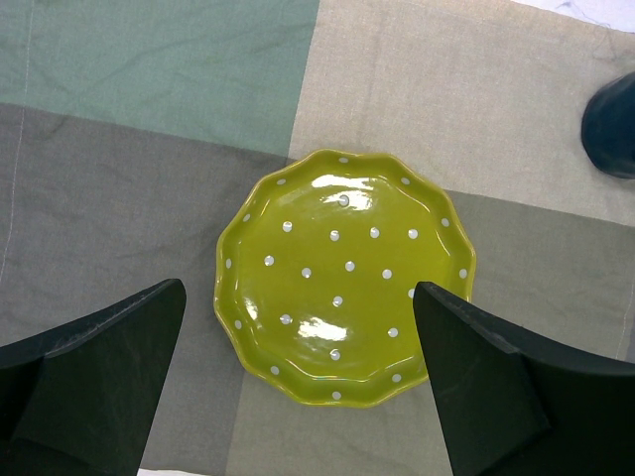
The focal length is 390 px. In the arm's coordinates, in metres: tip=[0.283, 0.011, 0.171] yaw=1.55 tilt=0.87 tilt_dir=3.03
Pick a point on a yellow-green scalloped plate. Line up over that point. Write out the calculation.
Yellow-green scalloped plate: pixel (342, 278)
Going straight down, the gripper lands at: (287, 262)
Error right in the image ≈ 0.042 m
Error up in the image ≈ -0.012 m
Image right, in the arm's axes = (cos(yaw), sin(yaw)) = (cos(1.55), sin(1.55)) = (0.021, 1.000)
Image up, in the arm's axes = (-sin(yaw), cos(yaw)) = (-1.000, 0.021)
Move = error right × image right + error up × image up = 0.042 × (0.021, 1.000) + (-0.012) × (-1.000, 0.021) = (0.013, 0.042) m
New position = tip + move = (0.283, 0.011) + (0.013, 0.042) = (0.296, 0.053) m
Length of the move = √(0.013² + 0.042²) = 0.044 m
Lined up before moving (within 0.02 m)? 0.044 ≥ 0.02, so no
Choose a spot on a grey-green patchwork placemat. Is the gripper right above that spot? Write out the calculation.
Grey-green patchwork placemat: pixel (149, 149)
Going straight down, the gripper lands at: (287, 262)
Error right in the image ≈ -0.103 m
Error up in the image ≈ 0.084 m
Image right, in the arm's axes = (cos(yaw), sin(yaw)) = (cos(1.55), sin(1.55)) = (0.021, 1.000)
Image up, in the arm's axes = (-sin(yaw), cos(yaw)) = (-1.000, 0.021)
Move = error right × image right + error up × image up = -0.103 × (0.021, 1.000) + 0.084 × (-1.000, 0.021) = (-0.086, -0.101) m
New position = tip + move = (0.283, 0.011) + (-0.086, -0.101) = (0.197, -0.090) m
Length of the move = √((-0.086)² + (-0.101)²) = 0.133 m
Lined up (within 0.02 m)? 0.133 ≥ 0.02, so no
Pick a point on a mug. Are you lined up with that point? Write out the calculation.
Mug: pixel (610, 124)
Going straight down, the gripper lands at: (287, 262)
Error right in the image ≈ 0.236 m
Error up in the image ≈ 0.103 m
Image right, in the arm's axes = (cos(yaw), sin(yaw)) = (cos(1.55), sin(1.55)) = (0.021, 1.000)
Image up, in the arm's axes = (-sin(yaw), cos(yaw)) = (-1.000, 0.021)
Move = error right × image right + error up × image up = 0.236 × (0.021, 1.000) + 0.103 × (-1.000, 0.021) = (-0.098, 0.238) m
New position = tip + move = (0.283, 0.011) + (-0.098, 0.238) = (0.185, 0.249) m
Length of the move = √((-0.098)² + 0.238²) = 0.257 m
Lined up (within 0.02 m)? 0.257 ≥ 0.02, so no
